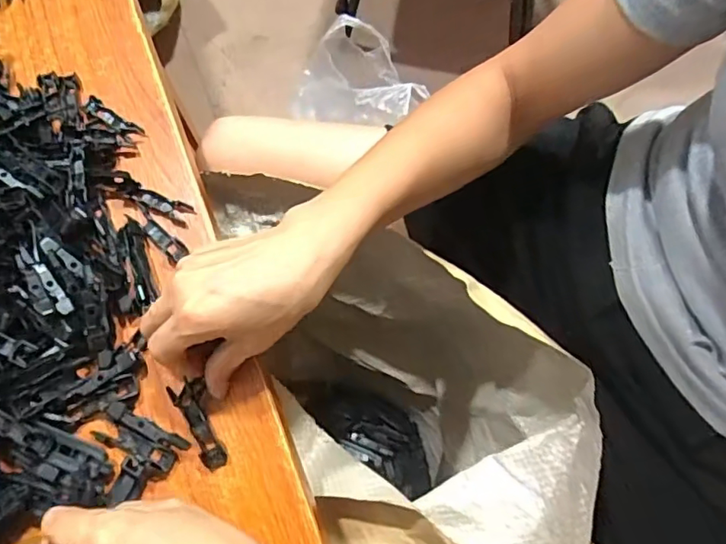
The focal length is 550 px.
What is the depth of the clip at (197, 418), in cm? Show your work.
Edges: (185, 379), (219, 468)
True span ~ 5.7 cm
Apparent span = sqrt((219 - 185)**2 + (468 - 379)**2) = 95 px
Distance from the camera = focal length * true span / apparent span = 550 * 5.7 / 95 = 33.0 cm
